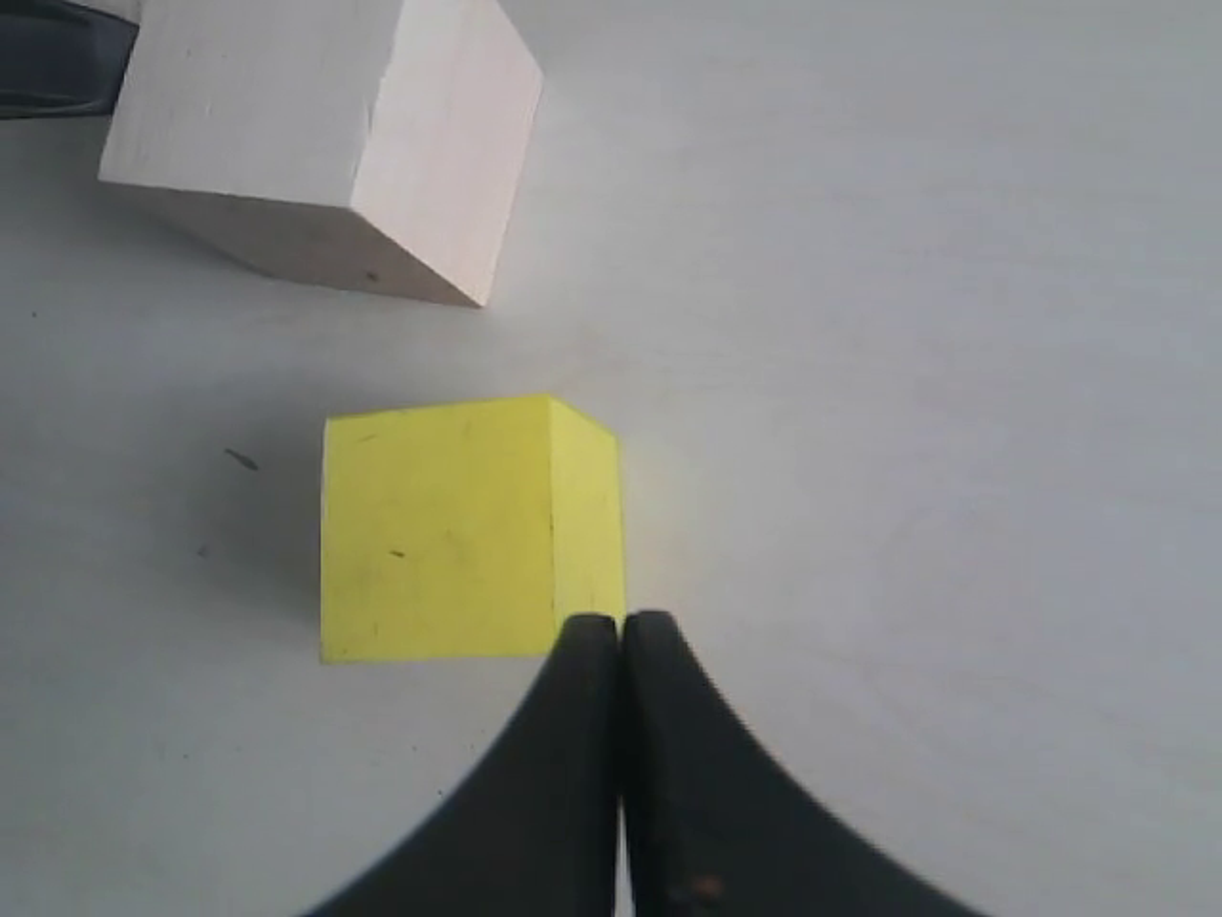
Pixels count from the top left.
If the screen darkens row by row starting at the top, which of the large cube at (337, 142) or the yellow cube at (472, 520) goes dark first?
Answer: the large cube
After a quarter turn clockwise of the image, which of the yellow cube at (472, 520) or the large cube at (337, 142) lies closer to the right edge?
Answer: the large cube
